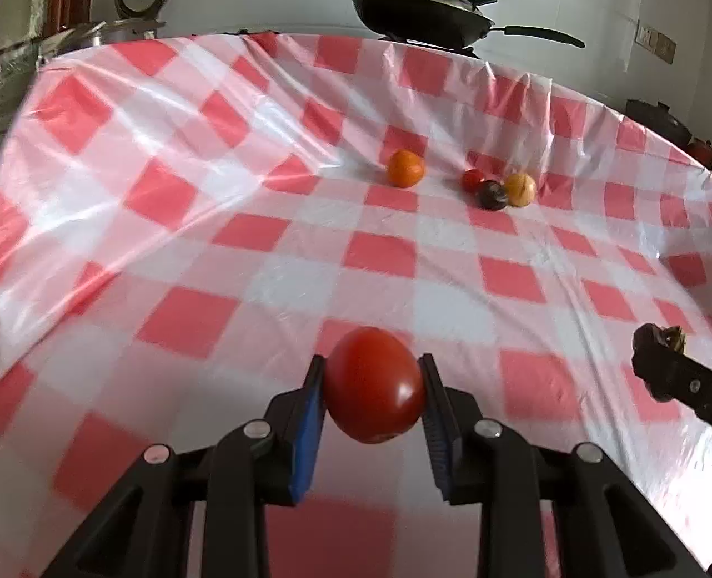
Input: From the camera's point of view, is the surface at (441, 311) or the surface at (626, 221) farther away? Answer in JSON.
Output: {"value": "surface at (626, 221)"}
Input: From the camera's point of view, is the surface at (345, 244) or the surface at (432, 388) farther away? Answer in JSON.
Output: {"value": "surface at (345, 244)"}
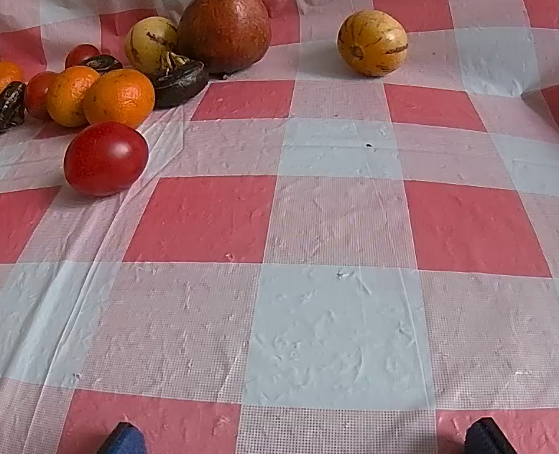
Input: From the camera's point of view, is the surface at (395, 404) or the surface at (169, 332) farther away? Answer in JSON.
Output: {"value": "surface at (169, 332)"}
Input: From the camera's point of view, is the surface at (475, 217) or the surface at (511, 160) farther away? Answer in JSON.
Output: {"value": "surface at (511, 160)"}
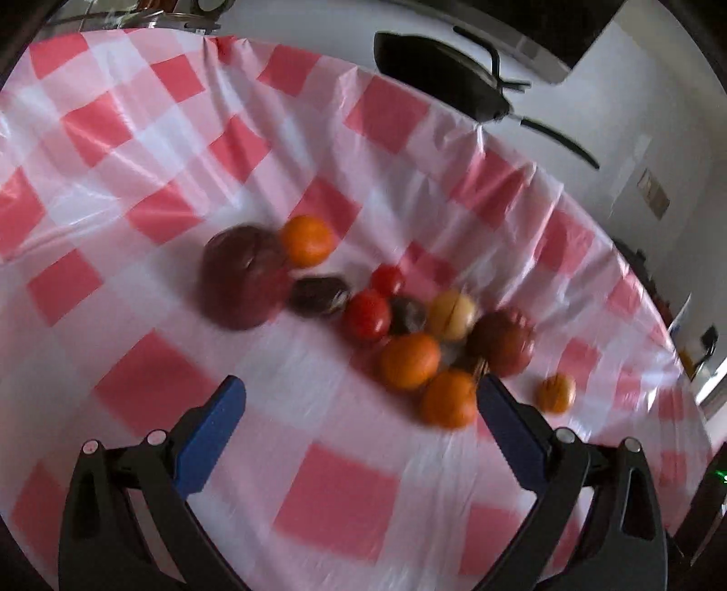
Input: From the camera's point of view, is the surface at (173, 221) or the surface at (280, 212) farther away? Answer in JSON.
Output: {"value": "surface at (280, 212)"}
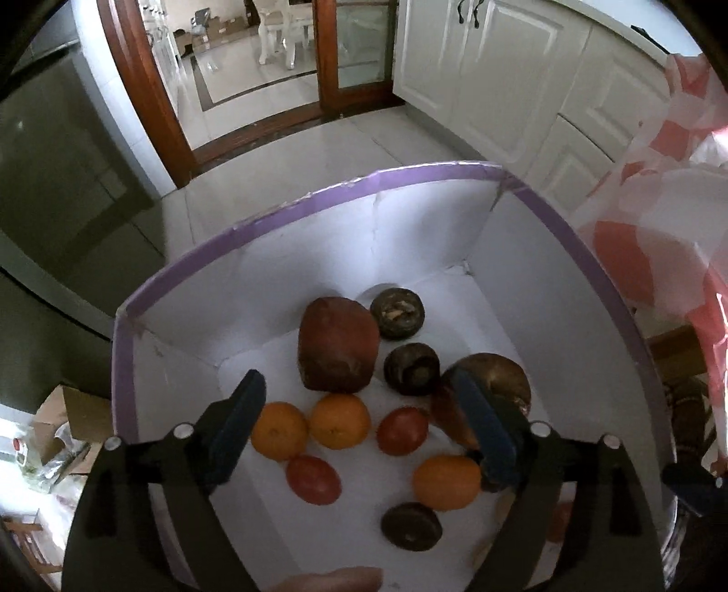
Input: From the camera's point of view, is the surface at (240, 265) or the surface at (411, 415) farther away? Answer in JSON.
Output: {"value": "surface at (411, 415)"}
